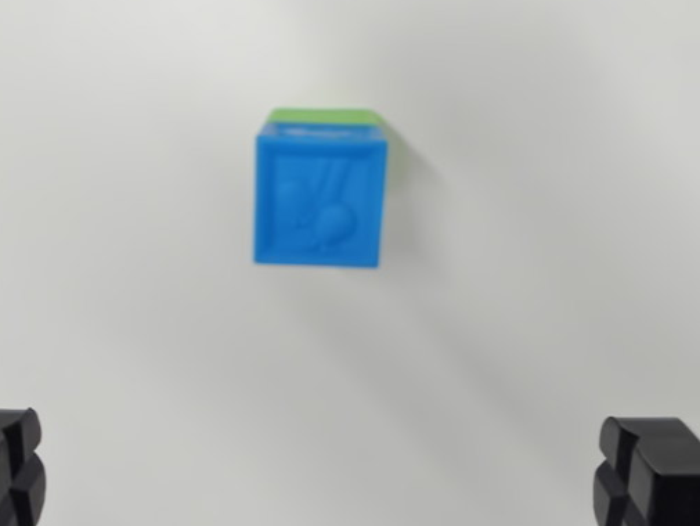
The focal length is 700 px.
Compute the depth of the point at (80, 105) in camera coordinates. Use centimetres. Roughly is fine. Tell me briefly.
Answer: About 37cm.
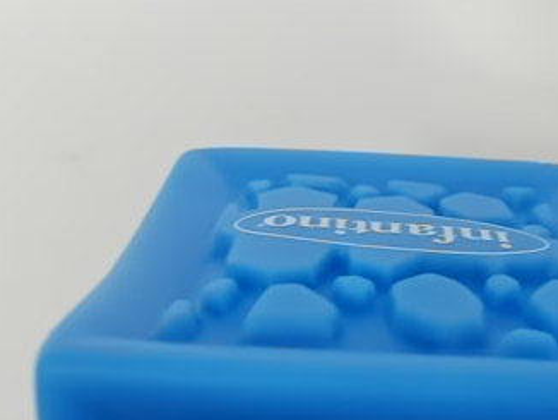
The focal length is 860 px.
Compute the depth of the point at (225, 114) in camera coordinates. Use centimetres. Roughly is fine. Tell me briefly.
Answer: About 18cm.
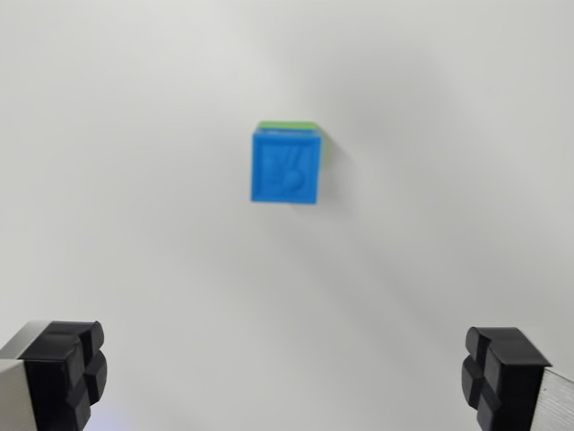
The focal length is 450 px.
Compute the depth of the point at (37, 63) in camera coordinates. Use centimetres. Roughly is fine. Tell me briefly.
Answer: About 44cm.
